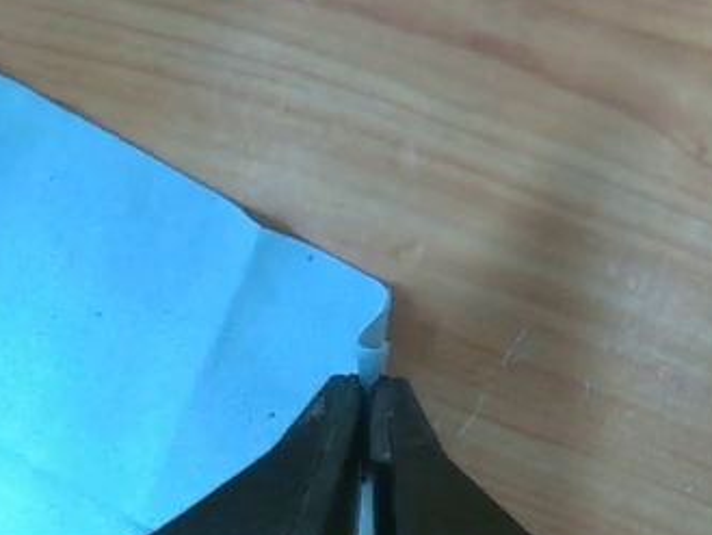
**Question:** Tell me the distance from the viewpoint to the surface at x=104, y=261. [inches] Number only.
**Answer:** 6.4

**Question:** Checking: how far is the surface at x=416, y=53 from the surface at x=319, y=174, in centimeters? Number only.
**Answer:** 2.5

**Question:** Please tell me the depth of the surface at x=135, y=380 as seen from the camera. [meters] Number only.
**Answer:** 0.165

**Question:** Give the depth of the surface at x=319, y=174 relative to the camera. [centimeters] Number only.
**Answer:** 15.5

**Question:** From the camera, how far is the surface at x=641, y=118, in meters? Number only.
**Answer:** 0.144

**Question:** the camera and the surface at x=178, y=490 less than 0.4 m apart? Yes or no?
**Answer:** yes

